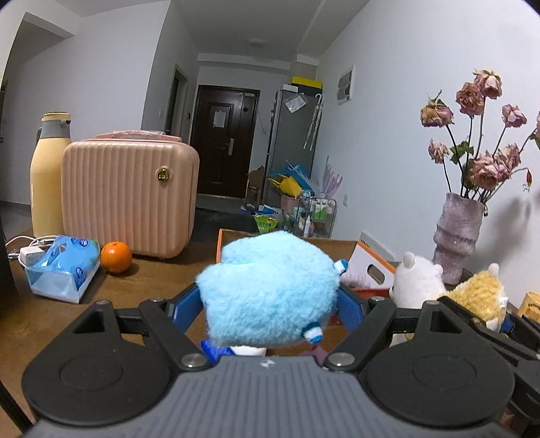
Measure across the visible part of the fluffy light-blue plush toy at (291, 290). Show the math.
True size ≈ 7.5 cm
Edge pixels: (202, 303), (340, 284)
Apparent size = √((340 − 202)² + (303 − 284)²) = 139 px
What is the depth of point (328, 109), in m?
2.595
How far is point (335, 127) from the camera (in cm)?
231.1
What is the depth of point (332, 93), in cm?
244.2
